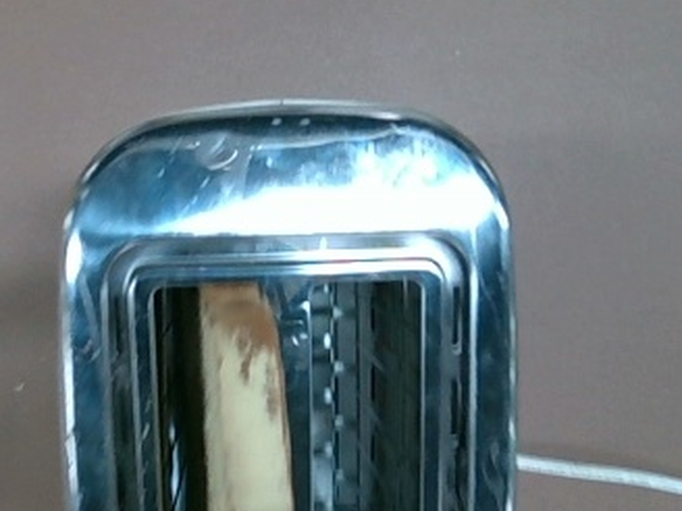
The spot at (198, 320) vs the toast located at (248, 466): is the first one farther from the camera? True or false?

true

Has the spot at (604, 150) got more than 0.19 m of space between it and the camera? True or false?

true

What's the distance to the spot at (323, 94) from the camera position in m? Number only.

0.442

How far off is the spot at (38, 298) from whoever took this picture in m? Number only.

0.427

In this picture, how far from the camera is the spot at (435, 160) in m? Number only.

0.268

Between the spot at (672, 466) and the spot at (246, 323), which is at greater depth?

spot at (672, 466)

